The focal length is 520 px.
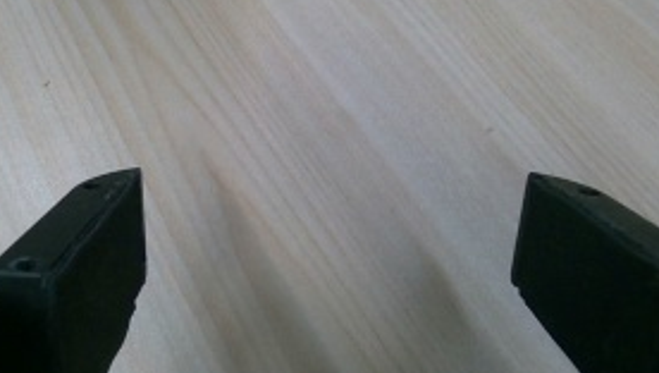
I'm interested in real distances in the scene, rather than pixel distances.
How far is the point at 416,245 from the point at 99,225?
0.080 m

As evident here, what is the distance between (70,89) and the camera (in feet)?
0.463

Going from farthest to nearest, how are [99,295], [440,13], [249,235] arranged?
[440,13] → [249,235] → [99,295]

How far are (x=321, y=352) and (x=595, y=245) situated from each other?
0.218 feet

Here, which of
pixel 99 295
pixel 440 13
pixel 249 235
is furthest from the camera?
pixel 440 13

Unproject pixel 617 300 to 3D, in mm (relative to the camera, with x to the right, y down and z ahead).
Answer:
(39, 15, 76)

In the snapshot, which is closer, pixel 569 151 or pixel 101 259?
pixel 101 259

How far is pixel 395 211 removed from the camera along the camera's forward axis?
13.3cm

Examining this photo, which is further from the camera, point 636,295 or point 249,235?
point 249,235

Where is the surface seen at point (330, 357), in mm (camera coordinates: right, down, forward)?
(0, 39, 123)

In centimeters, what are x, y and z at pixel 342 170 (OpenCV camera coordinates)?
(0.3, -0.4, 13.6)

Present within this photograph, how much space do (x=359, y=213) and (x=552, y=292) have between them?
5.3cm

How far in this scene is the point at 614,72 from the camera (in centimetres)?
14.7

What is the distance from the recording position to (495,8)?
0.500ft

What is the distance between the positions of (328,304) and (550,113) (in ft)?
0.253

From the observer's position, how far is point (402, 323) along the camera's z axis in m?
0.125

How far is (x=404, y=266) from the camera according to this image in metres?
0.129

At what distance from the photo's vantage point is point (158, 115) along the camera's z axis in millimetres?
140

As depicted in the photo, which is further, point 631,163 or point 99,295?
point 631,163

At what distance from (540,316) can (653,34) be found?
0.102m

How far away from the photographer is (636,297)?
7.3 centimetres

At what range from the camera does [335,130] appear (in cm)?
14.0
